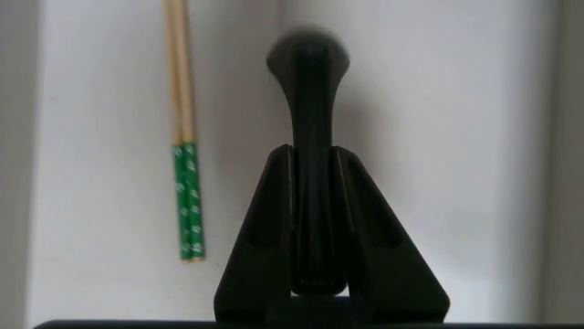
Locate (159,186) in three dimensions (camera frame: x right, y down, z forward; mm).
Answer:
(-95, 17, 214)

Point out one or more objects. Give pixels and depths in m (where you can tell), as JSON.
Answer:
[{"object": "black spoon", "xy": [308, 63]}, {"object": "chopsticks", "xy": [182, 137], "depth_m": 0.207}]

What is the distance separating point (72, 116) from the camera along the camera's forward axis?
0.207 m

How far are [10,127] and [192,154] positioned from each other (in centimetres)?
11.3

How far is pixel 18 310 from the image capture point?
0.644ft

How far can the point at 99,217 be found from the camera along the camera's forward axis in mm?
212

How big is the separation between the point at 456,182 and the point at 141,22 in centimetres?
23.8

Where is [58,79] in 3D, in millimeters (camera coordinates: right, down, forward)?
(-162, -59, 204)

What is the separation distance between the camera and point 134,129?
0.211m

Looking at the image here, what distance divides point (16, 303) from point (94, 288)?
0.145 ft

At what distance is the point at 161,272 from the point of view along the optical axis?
21.3 centimetres

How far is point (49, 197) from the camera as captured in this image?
0.679 feet

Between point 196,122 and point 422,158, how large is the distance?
0.518ft

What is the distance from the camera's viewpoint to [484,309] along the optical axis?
199mm

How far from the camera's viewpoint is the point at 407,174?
199mm
